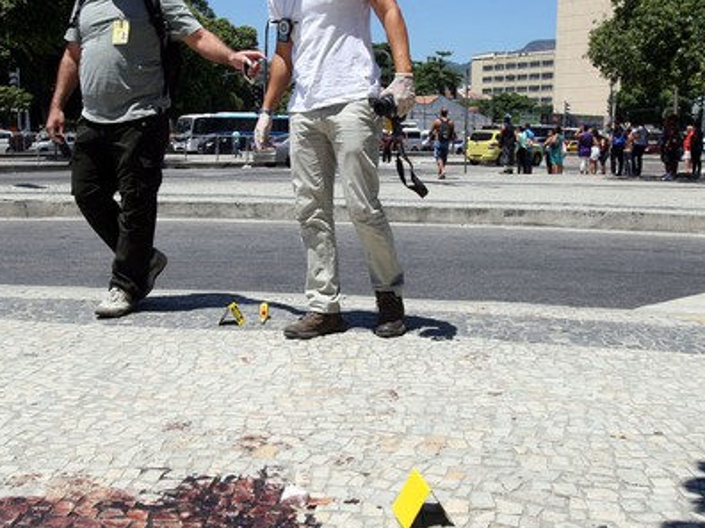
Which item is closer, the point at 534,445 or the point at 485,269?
the point at 534,445

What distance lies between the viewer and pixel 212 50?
14.2 feet

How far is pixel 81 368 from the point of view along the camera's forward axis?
3515mm

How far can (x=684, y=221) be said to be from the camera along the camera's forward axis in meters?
9.65

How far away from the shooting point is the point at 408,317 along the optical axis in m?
4.49

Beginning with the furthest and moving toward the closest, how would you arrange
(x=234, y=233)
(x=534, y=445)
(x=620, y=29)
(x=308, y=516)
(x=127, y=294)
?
(x=620, y=29), (x=234, y=233), (x=127, y=294), (x=534, y=445), (x=308, y=516)

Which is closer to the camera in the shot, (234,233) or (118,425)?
(118,425)

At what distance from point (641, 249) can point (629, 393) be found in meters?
5.22

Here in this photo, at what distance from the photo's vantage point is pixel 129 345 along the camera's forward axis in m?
3.89

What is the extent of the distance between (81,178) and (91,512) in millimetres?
2623

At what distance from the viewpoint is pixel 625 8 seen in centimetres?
2442

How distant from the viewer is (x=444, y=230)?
31.4 feet

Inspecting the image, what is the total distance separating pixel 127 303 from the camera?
4.54 m

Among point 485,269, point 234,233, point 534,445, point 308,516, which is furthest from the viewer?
point 234,233

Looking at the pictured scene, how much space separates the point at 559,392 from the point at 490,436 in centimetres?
56

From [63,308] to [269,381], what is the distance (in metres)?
1.84

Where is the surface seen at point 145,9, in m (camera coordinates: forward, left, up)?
(4.41, 1.02, 1.26)

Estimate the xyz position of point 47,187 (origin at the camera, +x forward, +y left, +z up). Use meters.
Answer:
(14.83, 5.10, 1.28)

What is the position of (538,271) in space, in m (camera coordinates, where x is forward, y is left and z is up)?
(6.82, -1.42, -0.06)

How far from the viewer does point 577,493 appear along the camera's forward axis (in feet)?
7.82

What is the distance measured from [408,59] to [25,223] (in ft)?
24.3

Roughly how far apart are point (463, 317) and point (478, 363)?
93cm

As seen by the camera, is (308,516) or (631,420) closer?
(308,516)
